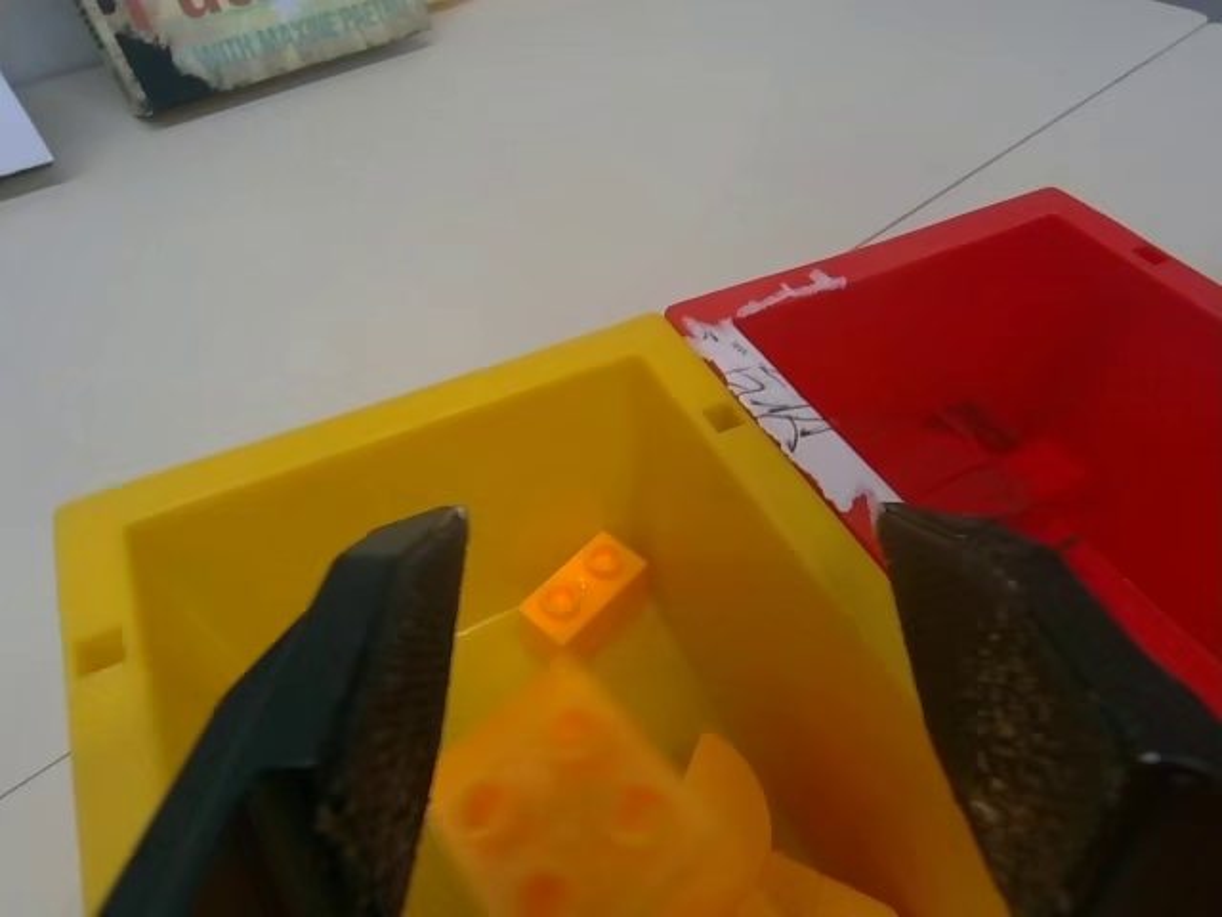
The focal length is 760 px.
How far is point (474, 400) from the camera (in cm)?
15.0
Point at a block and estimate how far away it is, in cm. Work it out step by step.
Pixel: (596, 587)
Edges: (546, 635), (635, 553)
Size in the image = sqrt((635 - 546)**2 + (635 - 553)**2) = 121 px
True size ~ 3.0 cm
Distance = focal length * true size / size in the image = 760 * 3.0 / 121 = 18.8 cm
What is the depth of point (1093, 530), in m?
0.213
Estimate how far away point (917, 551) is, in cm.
9.1
